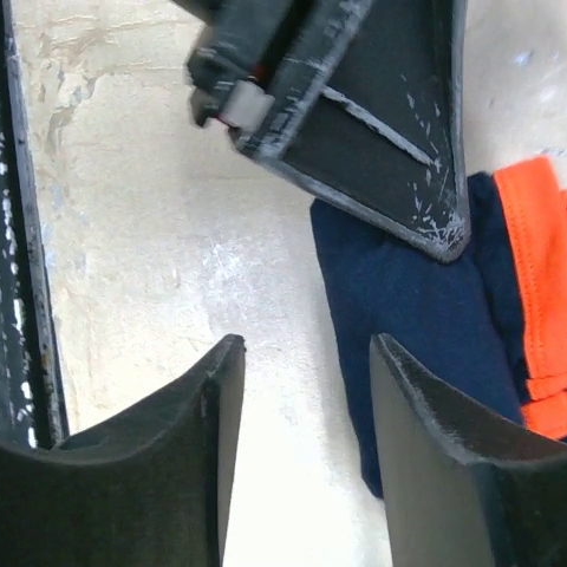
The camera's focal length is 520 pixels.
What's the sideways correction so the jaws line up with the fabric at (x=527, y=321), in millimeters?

73mm right

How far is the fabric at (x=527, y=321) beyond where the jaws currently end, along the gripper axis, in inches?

0.7in

